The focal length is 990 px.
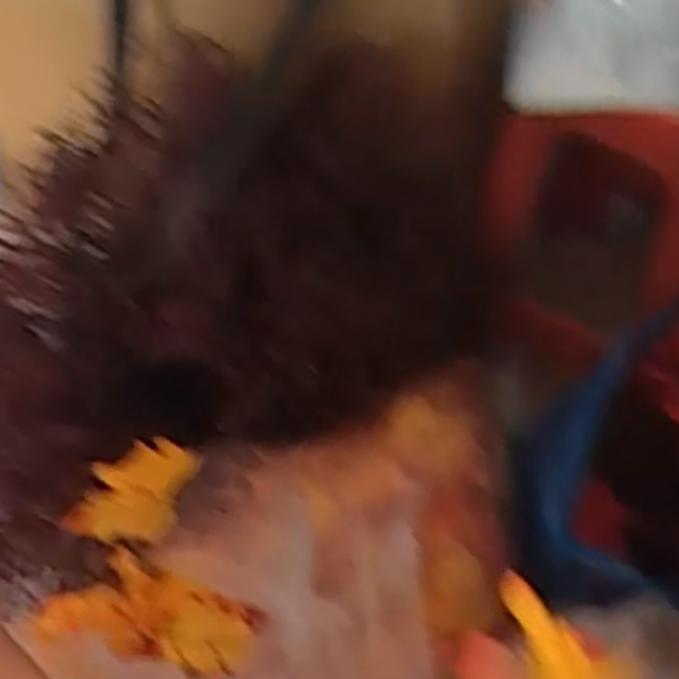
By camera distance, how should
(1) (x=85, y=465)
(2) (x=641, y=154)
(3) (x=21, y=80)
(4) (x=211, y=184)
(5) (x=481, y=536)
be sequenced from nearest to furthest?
(5) (x=481, y=536) → (1) (x=85, y=465) → (2) (x=641, y=154) → (4) (x=211, y=184) → (3) (x=21, y=80)

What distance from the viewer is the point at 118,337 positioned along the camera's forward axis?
42.53 inches

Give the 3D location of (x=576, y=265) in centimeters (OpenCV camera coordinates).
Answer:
(30.8, -9.5, 128.4)

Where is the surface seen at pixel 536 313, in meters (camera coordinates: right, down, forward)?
(0.273, -0.035, 1.365)

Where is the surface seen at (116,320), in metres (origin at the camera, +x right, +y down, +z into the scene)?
(-0.232, -0.017, 1.071)

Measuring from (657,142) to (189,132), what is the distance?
20.06 inches

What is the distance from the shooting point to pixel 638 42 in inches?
44.28

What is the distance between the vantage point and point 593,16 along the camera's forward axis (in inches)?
43.21

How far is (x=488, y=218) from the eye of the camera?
1.259m

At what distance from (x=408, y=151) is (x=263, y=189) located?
0.175 meters

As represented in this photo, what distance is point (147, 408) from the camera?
1.095 meters

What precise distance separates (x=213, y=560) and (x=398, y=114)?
54.0 cm

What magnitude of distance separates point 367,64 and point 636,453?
0.496 meters

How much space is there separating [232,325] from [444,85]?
0.350m

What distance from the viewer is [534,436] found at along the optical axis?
1.148m

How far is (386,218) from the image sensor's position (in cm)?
124.0

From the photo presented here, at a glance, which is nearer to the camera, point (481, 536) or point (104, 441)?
point (481, 536)

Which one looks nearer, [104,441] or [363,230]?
[104,441]

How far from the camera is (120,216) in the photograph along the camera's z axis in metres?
1.307

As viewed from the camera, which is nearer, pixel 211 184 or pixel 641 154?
pixel 641 154

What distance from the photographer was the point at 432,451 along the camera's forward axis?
1010 millimetres

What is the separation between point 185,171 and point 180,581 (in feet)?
1.675

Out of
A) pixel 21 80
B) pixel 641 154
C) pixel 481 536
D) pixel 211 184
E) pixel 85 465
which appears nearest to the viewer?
pixel 481 536
